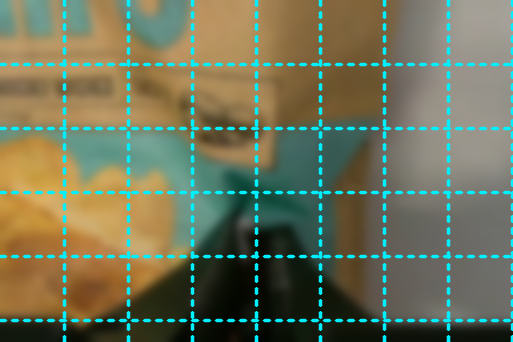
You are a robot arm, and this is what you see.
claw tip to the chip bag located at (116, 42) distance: 0.06 m
